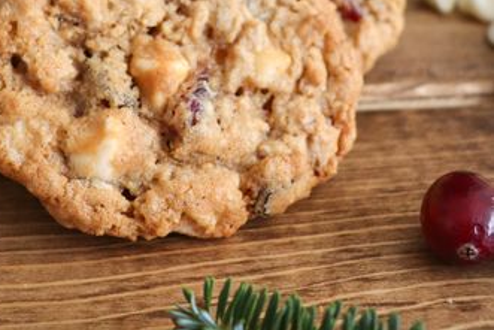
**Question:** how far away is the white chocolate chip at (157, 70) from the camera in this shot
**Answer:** 30.8 centimeters

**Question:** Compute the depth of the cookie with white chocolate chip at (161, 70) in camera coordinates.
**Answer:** 30.8 centimeters

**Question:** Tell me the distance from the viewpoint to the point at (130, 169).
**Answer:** 30.5 centimeters

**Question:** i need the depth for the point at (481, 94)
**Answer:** 36.1 centimeters

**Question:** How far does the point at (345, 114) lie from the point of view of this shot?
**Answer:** 31.8 centimeters

